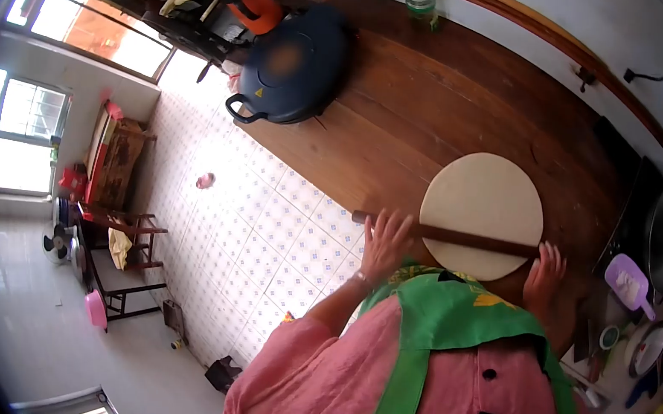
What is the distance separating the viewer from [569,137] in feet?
1.423

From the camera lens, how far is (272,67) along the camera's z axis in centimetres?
59.5

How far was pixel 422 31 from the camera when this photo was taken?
0.537m

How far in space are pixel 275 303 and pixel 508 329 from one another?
1607 mm

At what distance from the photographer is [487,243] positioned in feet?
1.666

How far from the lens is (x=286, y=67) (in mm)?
577

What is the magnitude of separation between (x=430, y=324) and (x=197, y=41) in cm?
124.4

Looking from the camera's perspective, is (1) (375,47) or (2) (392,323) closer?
(2) (392,323)

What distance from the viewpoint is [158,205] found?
2.323 metres

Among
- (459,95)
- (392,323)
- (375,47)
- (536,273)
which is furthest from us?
(375,47)

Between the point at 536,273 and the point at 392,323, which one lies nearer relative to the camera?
the point at 392,323

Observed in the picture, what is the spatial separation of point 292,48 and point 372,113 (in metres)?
0.267

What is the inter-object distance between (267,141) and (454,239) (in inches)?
22.03

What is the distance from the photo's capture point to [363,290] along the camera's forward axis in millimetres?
506

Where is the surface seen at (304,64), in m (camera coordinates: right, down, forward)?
(-0.071, -0.336, 0.560)

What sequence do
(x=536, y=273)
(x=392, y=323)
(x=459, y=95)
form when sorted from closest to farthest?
(x=392, y=323) → (x=536, y=273) → (x=459, y=95)

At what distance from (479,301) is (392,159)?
15.38 inches

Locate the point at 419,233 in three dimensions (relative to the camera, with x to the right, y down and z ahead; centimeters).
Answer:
(19.1, 6.0, 55.1)

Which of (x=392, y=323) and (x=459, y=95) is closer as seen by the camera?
(x=392, y=323)

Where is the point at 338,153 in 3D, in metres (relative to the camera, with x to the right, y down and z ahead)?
(0.016, -0.133, 0.644)

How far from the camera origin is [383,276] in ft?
1.741

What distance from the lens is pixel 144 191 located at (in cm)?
253.0

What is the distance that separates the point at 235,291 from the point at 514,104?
6.414 ft
